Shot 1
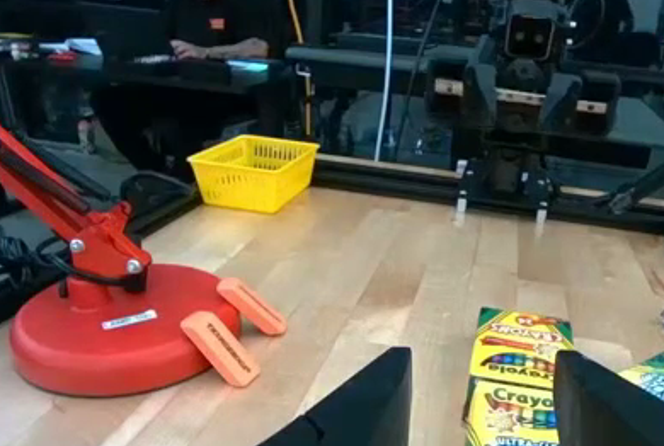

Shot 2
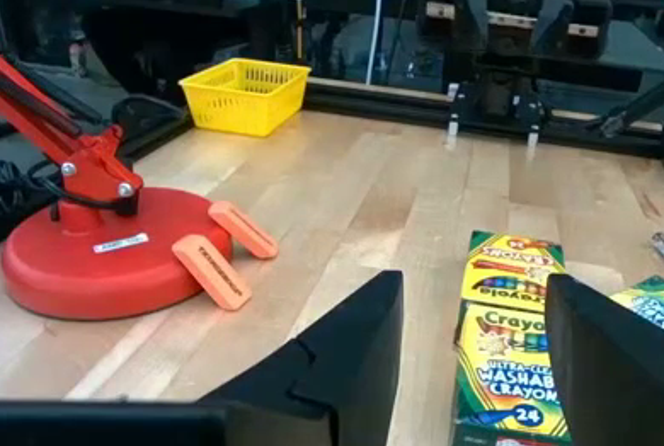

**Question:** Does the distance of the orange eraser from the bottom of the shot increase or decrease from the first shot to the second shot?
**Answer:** increase

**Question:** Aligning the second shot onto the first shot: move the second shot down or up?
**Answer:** down

